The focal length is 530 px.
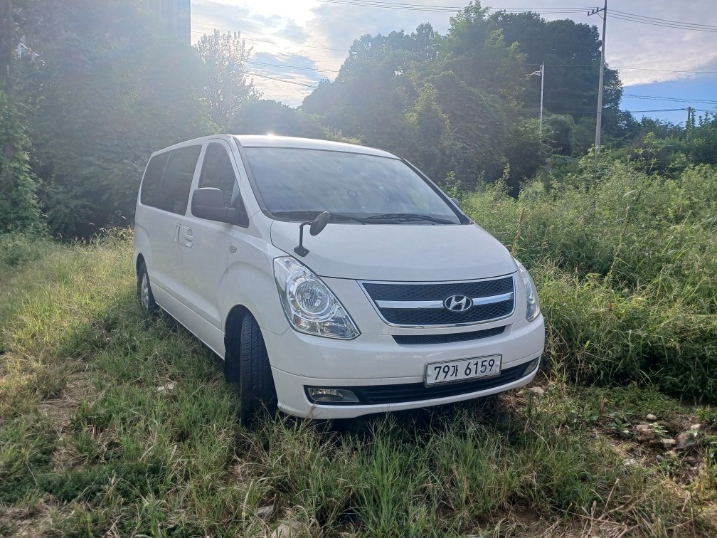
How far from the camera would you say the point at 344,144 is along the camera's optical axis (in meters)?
4.18

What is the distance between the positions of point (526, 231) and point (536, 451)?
4015 mm

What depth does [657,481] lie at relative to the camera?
7.88 feet

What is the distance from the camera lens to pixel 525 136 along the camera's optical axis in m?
26.5

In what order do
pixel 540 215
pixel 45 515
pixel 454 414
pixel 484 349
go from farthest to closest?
pixel 540 215 > pixel 454 414 > pixel 484 349 > pixel 45 515

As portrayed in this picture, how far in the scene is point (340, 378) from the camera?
244 centimetres

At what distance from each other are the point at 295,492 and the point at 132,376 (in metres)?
1.80

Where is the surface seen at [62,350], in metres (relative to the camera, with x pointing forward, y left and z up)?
(4.11, 2.30, -0.63)

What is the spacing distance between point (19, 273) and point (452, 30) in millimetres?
32291

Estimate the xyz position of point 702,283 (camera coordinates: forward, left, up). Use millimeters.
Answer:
(4320, -2808, -119)

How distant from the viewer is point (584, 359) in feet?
12.3

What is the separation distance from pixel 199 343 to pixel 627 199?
195 inches

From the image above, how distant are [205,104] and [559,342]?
12.8m

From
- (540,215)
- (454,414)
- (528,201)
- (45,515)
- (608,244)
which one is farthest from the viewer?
(528,201)

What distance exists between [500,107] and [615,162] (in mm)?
18270

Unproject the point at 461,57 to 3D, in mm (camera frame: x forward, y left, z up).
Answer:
(31023, -6071, 12410)

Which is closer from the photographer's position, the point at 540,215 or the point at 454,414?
the point at 454,414

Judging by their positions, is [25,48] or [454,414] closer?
[454,414]

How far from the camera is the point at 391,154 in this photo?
4.44 m

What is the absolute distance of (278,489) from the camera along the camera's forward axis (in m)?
2.39

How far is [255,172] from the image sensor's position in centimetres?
335

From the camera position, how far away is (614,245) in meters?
5.30

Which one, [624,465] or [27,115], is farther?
[27,115]
